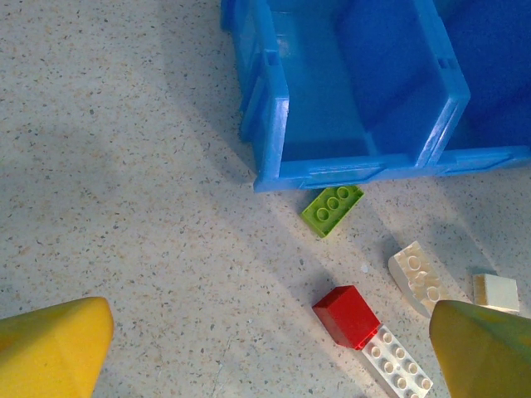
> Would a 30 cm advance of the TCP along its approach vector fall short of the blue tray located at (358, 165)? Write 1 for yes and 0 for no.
0
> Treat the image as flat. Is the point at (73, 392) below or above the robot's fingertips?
below
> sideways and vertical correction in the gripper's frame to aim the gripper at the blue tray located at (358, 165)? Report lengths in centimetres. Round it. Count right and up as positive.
7, -3
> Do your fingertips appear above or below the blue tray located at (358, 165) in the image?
below
